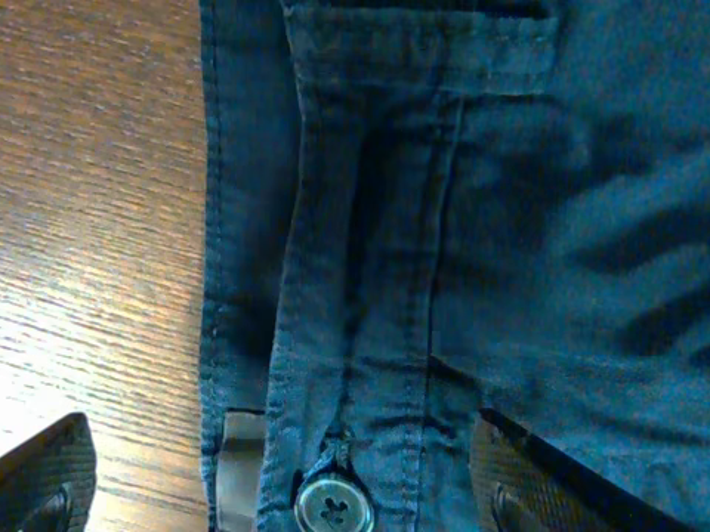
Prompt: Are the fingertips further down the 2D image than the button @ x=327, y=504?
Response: No.

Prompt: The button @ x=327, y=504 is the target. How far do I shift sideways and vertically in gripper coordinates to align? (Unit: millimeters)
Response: The in-plane displacement from the gripper axis to the button @ x=327, y=504 amounts to 11 millimeters right and 33 millimeters down.

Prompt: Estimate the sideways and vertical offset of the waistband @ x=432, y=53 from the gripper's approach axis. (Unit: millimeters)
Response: Move the gripper 29 millimeters right and 69 millimeters up.

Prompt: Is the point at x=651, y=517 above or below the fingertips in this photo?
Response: In the photo, the point at x=651, y=517 is below the fingertips.

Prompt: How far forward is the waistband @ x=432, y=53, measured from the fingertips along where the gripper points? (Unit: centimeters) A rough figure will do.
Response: 3 centimeters in the pointing direction.

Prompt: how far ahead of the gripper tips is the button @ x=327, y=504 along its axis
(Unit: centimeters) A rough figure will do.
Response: Around 1 centimeter forward.

